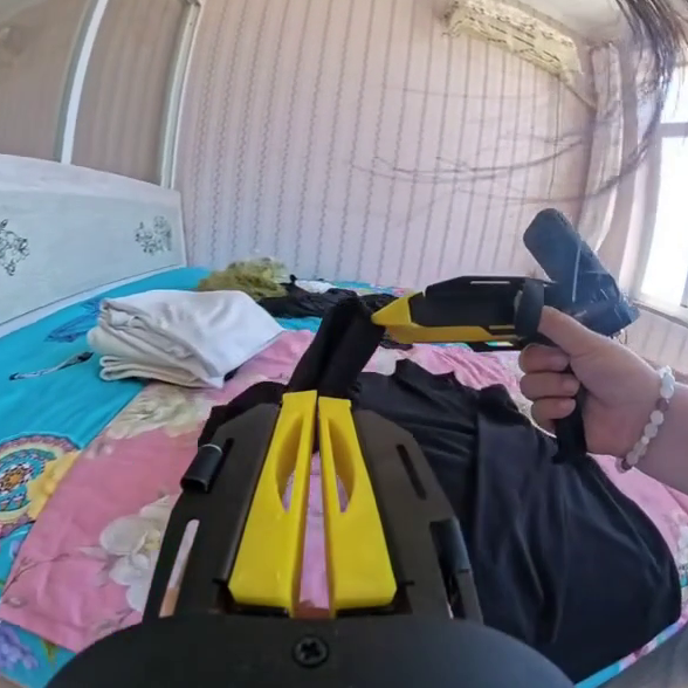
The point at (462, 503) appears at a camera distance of 34.0 cm.
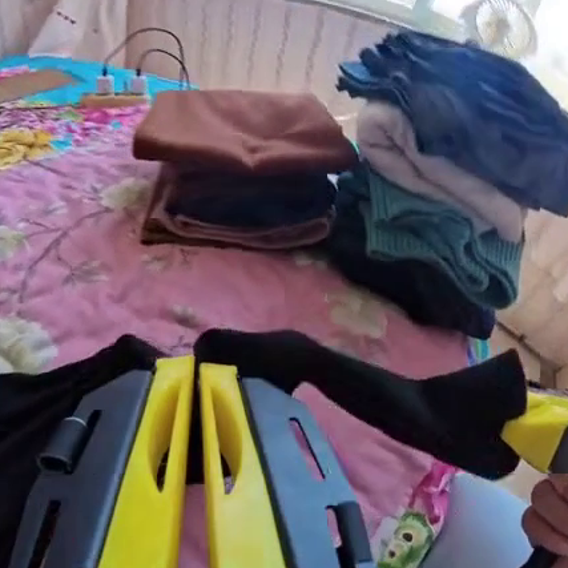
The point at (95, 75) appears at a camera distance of 109.7 cm.
